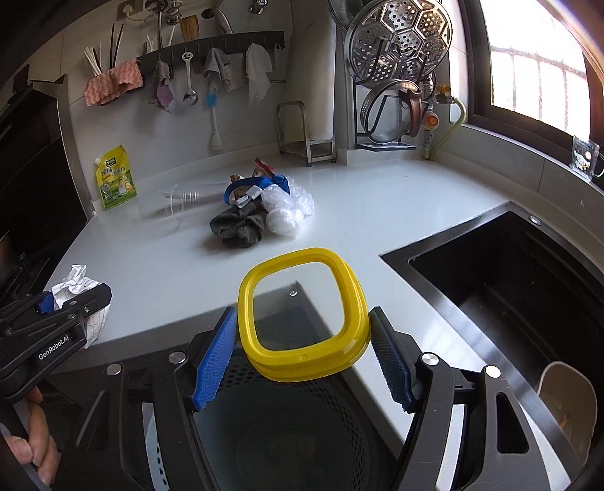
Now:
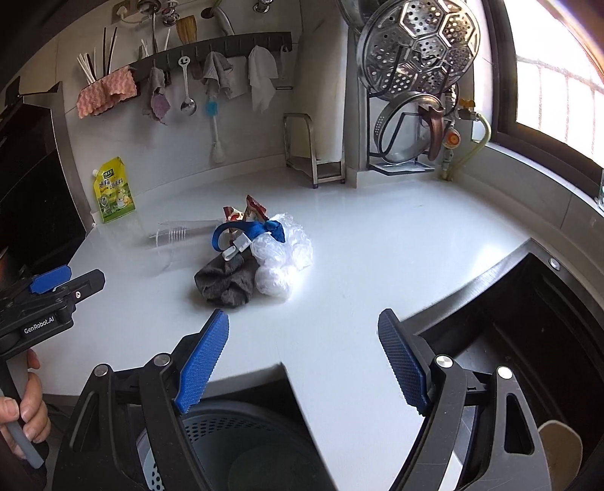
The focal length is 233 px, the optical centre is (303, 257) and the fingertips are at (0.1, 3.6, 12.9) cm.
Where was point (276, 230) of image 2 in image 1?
[283, 182]
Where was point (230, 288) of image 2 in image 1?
[246, 225]
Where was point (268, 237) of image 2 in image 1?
[277, 187]
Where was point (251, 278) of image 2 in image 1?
[263, 220]
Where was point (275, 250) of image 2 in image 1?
[284, 195]
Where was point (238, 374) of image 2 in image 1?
[258, 294]
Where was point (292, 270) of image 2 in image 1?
[299, 213]
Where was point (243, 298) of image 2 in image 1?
[256, 235]
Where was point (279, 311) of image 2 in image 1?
[289, 246]
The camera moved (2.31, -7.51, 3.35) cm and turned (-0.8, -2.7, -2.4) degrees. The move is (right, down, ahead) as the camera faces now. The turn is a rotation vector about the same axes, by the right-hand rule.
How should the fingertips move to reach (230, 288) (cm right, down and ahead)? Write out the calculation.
Match in image 1: (246, 225)
Lens distortion: small
Corrected for the turn = (246, 225) rotated by (0.8, 2.7, 2.4) degrees = (259, 220)
Parallax in y = 220 - 288 = -68 px
Pixels from centre = 220 - 257 = -37 px
Depth = (focal length * move down - pixels from centre * move ahead) / parallax = (233 * (-7.51) - (-37) * 3.35) / (-68) = (-1749.83 - (-123.95)) / (-68) = -1625.88 / (-68) = 23.9 cm
Right of the camera ≈ -7.8 cm
Down from the camera ≈ 3.3 cm
Offset = (right, down, depth) - fingertips = (-7.8, 3.3, 23.9) - (0.1, 3.6, 12.9) = (-7.9, -0.3, 11.0) cm
Between the fingers? no
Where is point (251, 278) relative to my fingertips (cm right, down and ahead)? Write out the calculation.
Match in image 1: (263, 220)
Lens distortion: small
Corrected for the turn = (263, 220) rotated by (0.8, 2.7, 2.4) degrees = (276, 216)
Parallax in y = 216 - 278 = -62 px
Pixels from centre = 216 - 257 = -41 px
Depth = (focal length * move down - pixels from centre * move ahead) / parallax = (233 * (-7.51) - (-41) * 3.35) / (-62) = (-1749.83 - (-137.35)) / (-62) = -1612.48 / (-62) = 26.0 cm
Right of the camera = (x - centre x) * depth / focal length = (251 - 303) * 26.0 / 233 = -5.8 cm
Down from the camera = (y - centre y) * depth / focal length = (278 - 257) * 26.0 / 233 = 2.3 cm
Offset = (right, down, depth) - fingertips = (-5.8, 2.3, 26.0) - (0.1, 3.6, 12.9) = (-5.9, -1.3, 13.1) cm
Between the fingers? no
